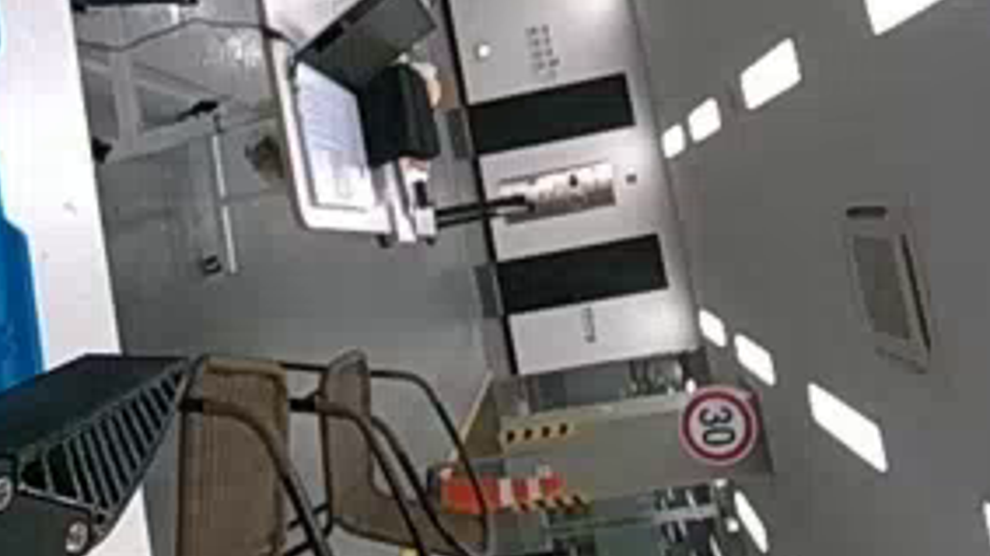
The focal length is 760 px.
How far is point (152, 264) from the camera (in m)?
2.07
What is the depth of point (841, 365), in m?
4.94
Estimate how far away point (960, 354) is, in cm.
340.8
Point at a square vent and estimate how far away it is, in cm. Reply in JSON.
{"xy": [890, 302], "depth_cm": 390.8}
